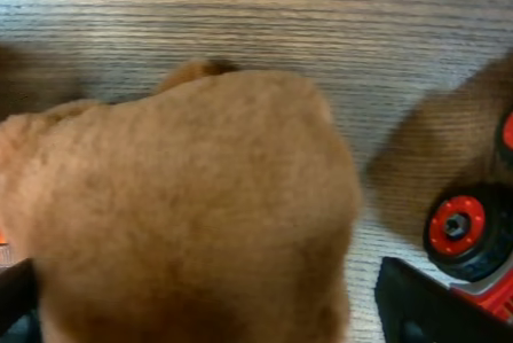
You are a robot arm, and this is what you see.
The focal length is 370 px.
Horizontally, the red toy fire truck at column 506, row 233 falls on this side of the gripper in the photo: right
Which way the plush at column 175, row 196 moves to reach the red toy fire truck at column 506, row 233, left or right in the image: right.
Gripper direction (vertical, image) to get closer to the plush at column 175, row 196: up.
